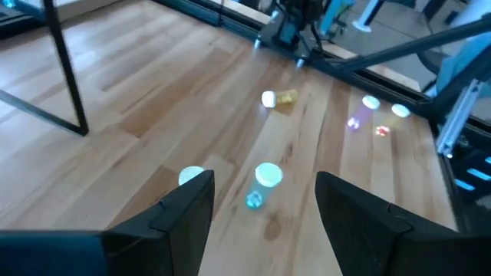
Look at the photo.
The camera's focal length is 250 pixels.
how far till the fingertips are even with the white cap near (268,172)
The forward distance from the fingertips along the gripper's axis to the white cap near (268,172) is 5.2 in.
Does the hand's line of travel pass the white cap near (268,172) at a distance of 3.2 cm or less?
no
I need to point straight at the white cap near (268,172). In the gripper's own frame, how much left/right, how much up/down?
Aligning the claw with the white cap near (268,172) in the end effector's frame takes 0.5 in to the right and 2.5 in down.
